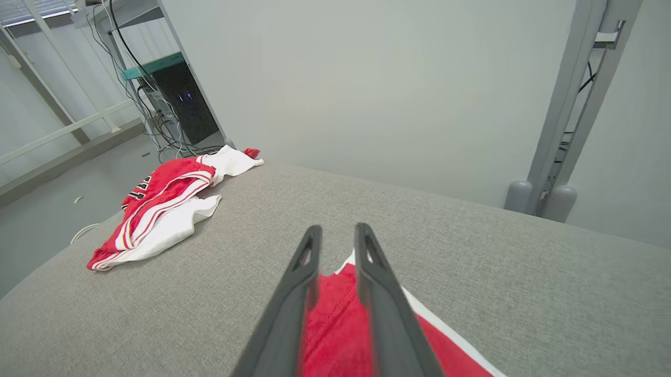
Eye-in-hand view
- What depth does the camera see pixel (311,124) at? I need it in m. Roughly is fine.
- ~0.71m
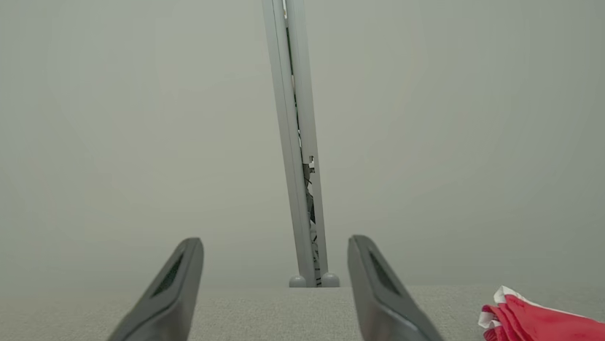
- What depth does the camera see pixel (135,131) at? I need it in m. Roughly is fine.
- ~0.75m
